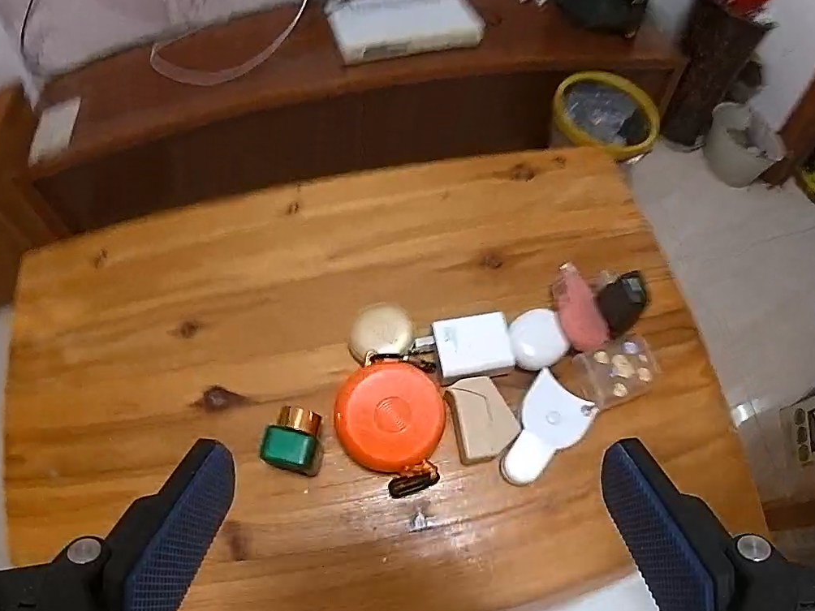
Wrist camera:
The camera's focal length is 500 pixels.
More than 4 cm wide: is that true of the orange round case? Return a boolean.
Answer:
True
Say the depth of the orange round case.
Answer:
32.2 cm.
